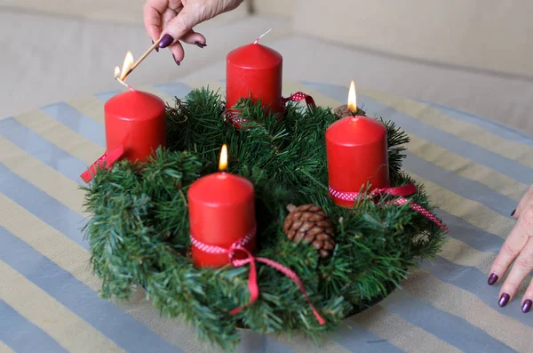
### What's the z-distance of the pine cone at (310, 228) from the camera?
905 mm

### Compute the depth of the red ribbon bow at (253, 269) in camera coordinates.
874 mm

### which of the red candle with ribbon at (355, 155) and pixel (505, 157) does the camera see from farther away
Pixel (505, 157)

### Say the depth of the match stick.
1032 mm

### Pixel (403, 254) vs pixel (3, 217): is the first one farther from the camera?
Nope

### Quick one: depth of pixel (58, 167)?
1278 mm

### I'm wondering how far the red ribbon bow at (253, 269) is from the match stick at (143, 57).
281 mm

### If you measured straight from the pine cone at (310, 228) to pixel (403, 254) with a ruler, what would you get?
110 mm

